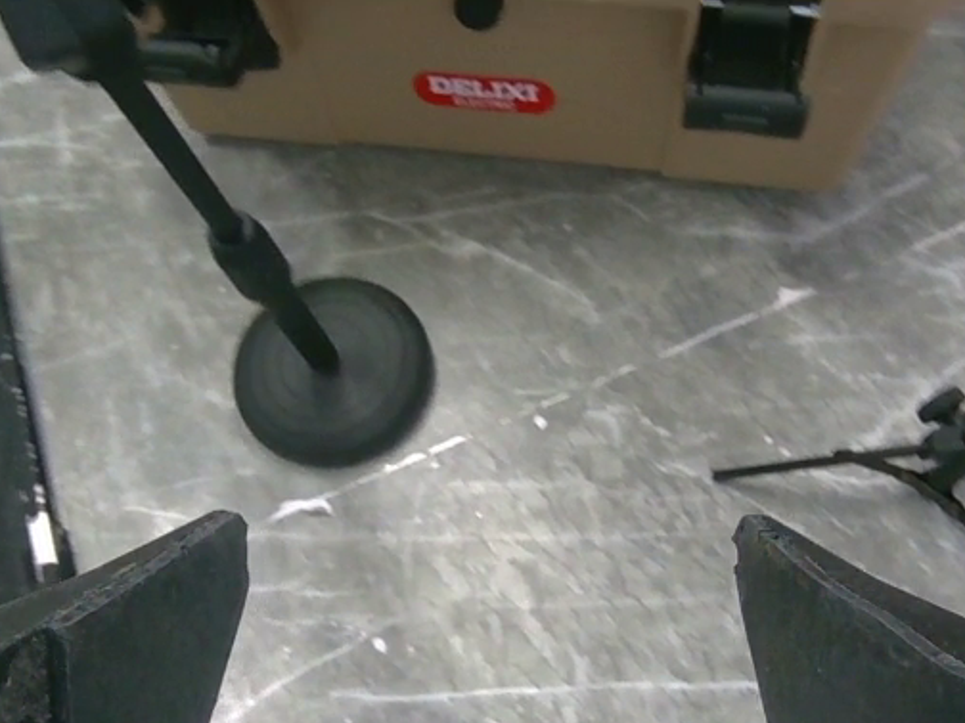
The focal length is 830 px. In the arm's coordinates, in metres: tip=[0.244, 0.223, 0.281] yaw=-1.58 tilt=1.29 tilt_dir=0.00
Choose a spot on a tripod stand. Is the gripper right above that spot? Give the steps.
Tripod stand: at (962, 452)
Spot straight below the gripper: (535, 703)
Offset right in the image: about 0.191 m
Offset up in the image: about 0.096 m
Image right, in the arm's axes = (cos(yaw), sin(yaw)) = (cos(-1.58), sin(-1.58)) = (-0.009, -1.000)
Image up, in the arm's axes = (-sin(yaw), cos(yaw)) = (1.000, -0.009)
Move = offset right * image right + offset up * image up = 0.191 * (-0.009, -1.000) + 0.096 * (1.000, -0.009) = (0.094, -0.192) m
Target = tip + move = (0.244, 0.223) + (0.094, -0.192) = (0.338, 0.031) m
Length of the move = sqrt(0.094^2 + (-0.192)^2) = 0.214 m
Lined up (within 0.02 m)? 0.214 >= 0.02, so no
